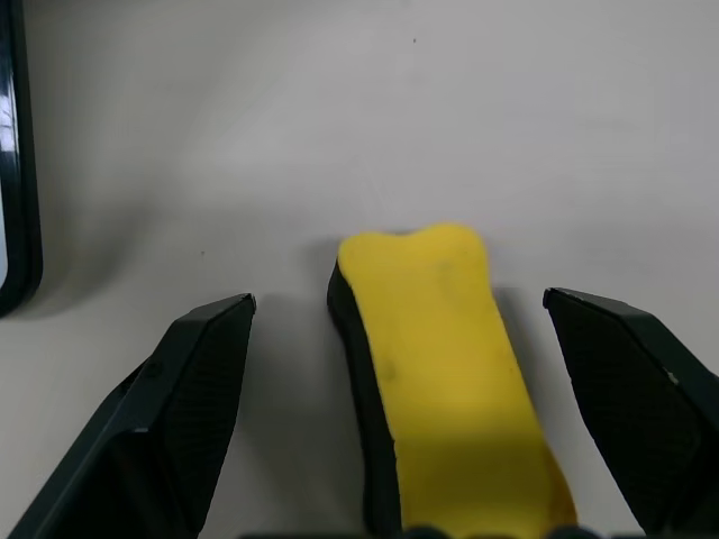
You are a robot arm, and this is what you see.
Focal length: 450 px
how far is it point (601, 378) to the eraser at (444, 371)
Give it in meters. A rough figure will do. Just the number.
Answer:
0.03
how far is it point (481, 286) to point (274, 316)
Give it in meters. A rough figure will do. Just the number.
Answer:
0.05
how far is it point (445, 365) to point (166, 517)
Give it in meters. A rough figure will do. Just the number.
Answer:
0.06
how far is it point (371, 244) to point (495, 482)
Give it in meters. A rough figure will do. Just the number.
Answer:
0.05
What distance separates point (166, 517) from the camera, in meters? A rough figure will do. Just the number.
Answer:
0.07
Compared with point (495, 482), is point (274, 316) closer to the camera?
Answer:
no
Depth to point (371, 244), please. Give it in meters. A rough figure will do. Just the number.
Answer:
0.10
